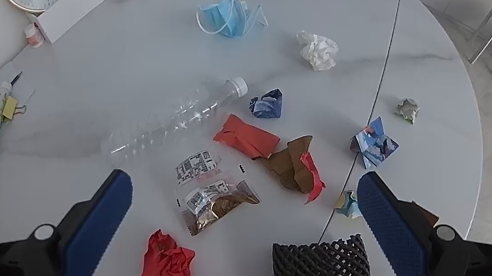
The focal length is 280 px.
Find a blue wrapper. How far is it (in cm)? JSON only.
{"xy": [267, 107], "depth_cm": 39.6}
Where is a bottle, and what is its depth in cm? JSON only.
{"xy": [130, 141], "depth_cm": 39.1}
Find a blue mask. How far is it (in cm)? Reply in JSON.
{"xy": [229, 18], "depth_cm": 48.9}
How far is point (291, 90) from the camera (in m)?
0.447
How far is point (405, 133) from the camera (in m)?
0.390
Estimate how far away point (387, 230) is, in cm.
8.0
